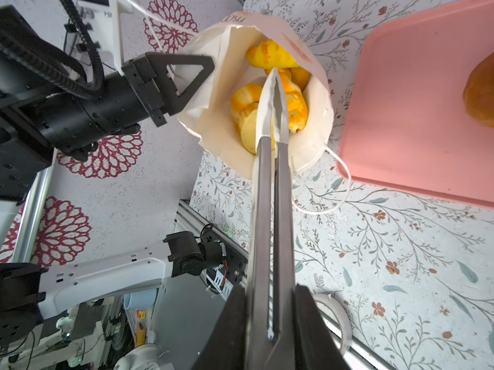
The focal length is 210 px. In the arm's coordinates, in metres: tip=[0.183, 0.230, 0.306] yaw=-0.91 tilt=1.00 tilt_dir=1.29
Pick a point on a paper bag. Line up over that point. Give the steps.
Paper bag: pixel (206, 44)
Going straight down, the gripper lands at: (404, 259)
Offset right in the image ≈ -0.137 m
Offset up in the image ≈ 0.259 m
Image right, in the arm's axes = (cos(yaw), sin(yaw)) = (cos(-0.91), sin(-0.91)) = (0.614, -0.790)
Image up, in the arm's axes = (-sin(yaw), cos(yaw)) = (0.790, 0.614)
Move = offset right × image right + offset up × image up = -0.137 × (0.614, -0.790) + 0.259 × (0.790, 0.614) = (0.120, 0.267) m
New position = tip + move = (0.183, 0.230) + (0.120, 0.267) = (0.303, 0.497) m
Distance to move = √(0.120² + 0.267²) = 0.293 m
Already lined up (within 0.02 m)? 0.293 ≥ 0.02, so no
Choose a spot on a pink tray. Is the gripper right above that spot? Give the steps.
Pink tray: pixel (414, 145)
Going straight down, the gripper lands at: (404, 259)
Offset right in the image ≈ 0.039 m
Offset up in the image ≈ 0.155 m
Image right, in the arm's axes = (cos(yaw), sin(yaw)) = (cos(-0.91), sin(-0.91)) = (0.614, -0.790)
Image up, in the arm's axes = (-sin(yaw), cos(yaw)) = (0.790, 0.614)
Move = offset right × image right + offset up × image up = 0.039 × (0.614, -0.790) + 0.155 × (0.790, 0.614) = (0.146, 0.064) m
New position = tip + move = (0.183, 0.230) + (0.146, 0.064) = (0.329, 0.294) m
Distance to move = √(0.146² + 0.064²) = 0.159 m
Lined up (within 0.02 m)? 0.159 ≥ 0.02, so no
